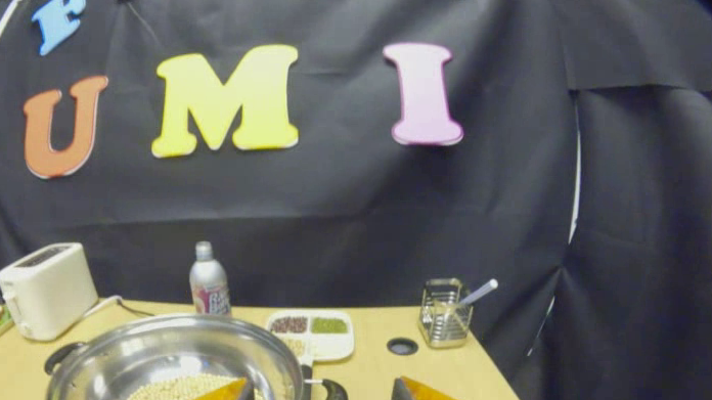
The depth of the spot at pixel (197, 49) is 68 cm.
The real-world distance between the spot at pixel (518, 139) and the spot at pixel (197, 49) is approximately 82 cm.
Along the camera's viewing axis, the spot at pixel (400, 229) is 75 cm out.
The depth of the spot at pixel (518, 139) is 74 cm.
